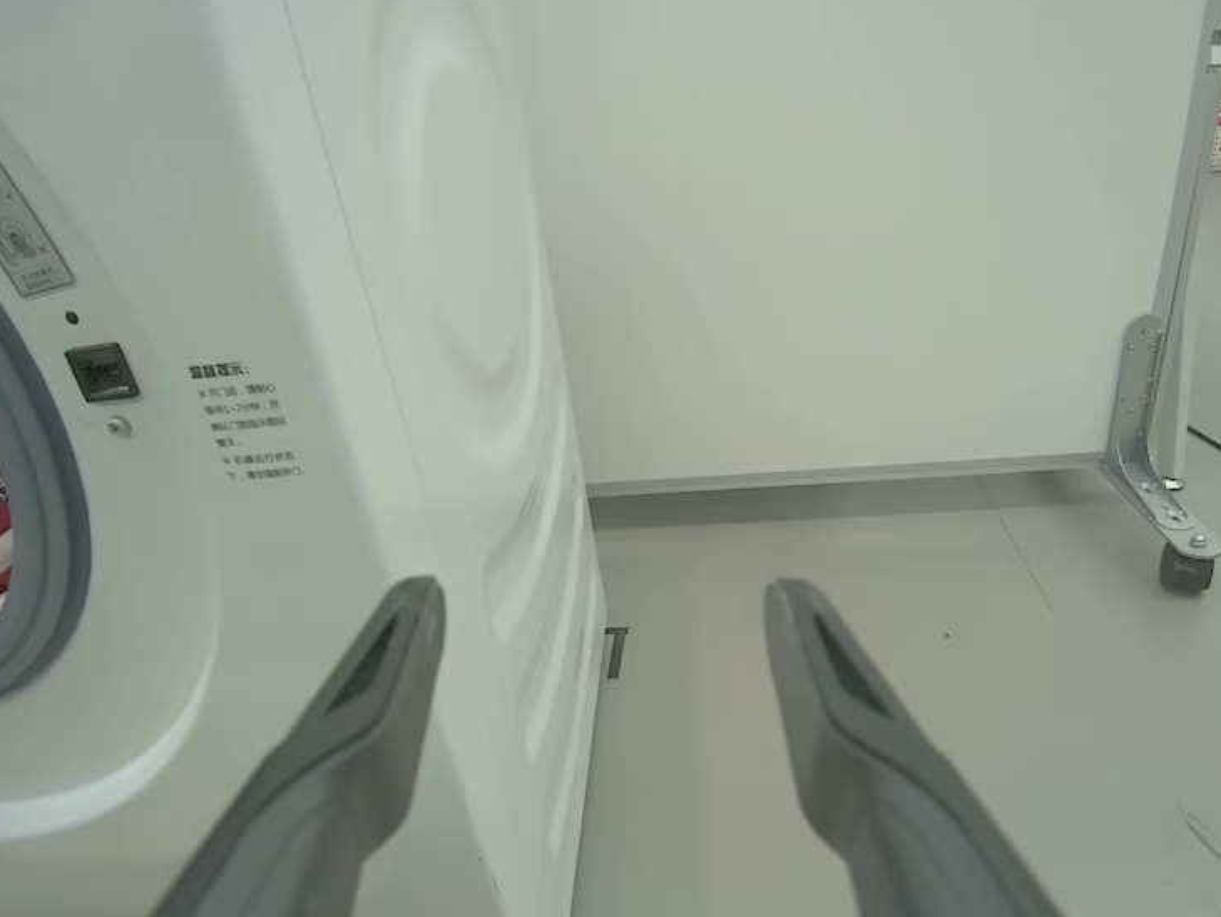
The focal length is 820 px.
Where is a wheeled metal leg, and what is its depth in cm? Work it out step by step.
Location: (1193, 548)
Endpoints: (1122, 356), (1183, 591)
Apparent size = √((1183 - 1122)² + (591 - 356)²) = 243 px
Physical size ≈ 24.1 cm
Distance from the camera = focal length · physical size / apparent size = 820 · 24.1 / 243 = 81.3 cm
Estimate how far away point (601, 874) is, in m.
0.601
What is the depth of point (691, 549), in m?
0.949
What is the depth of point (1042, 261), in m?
0.770
